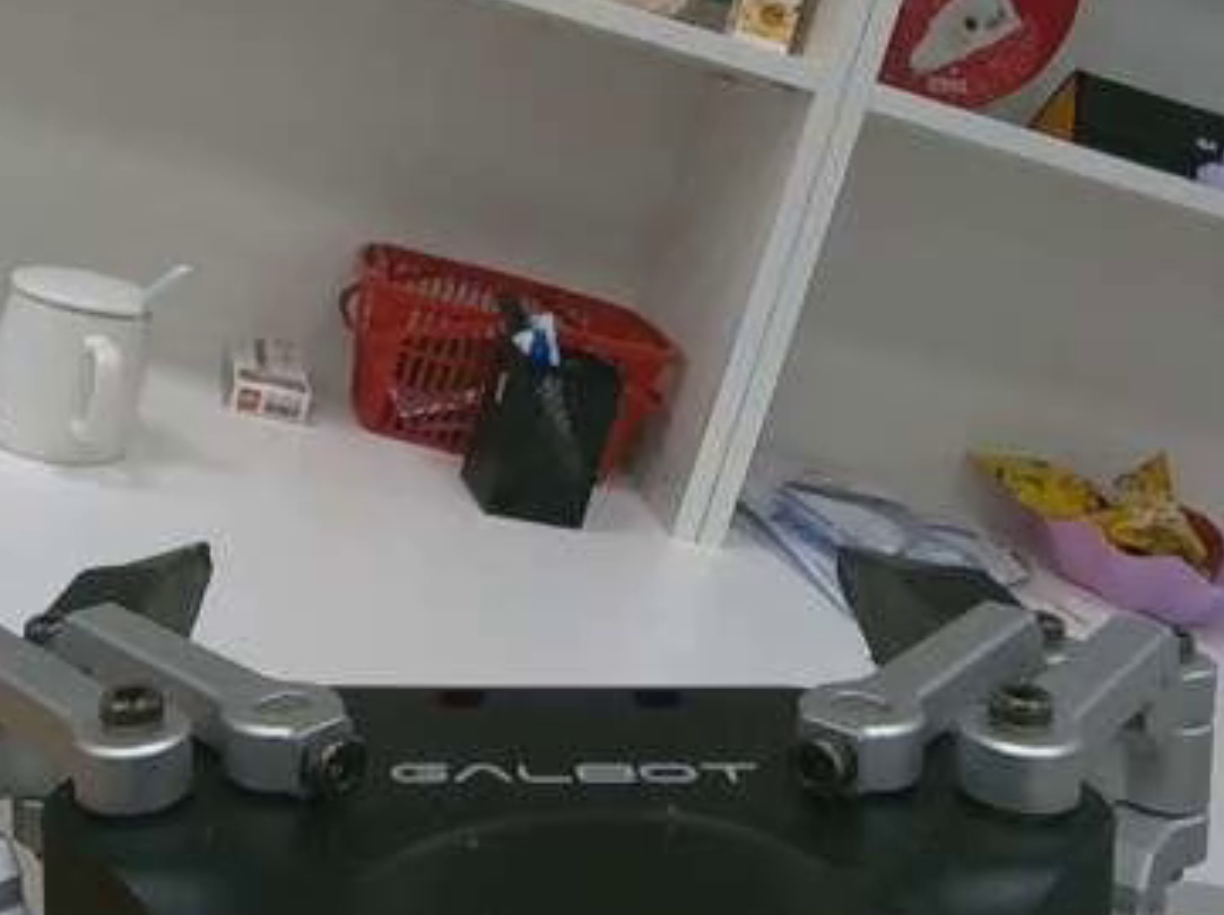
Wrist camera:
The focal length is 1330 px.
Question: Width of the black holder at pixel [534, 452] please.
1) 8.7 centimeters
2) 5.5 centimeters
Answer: 1

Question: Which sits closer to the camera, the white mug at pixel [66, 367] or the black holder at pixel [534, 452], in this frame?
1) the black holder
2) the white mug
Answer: 2

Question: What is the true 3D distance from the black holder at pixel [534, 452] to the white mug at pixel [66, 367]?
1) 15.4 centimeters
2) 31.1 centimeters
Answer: 2

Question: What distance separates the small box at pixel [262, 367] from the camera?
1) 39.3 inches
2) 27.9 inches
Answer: 1

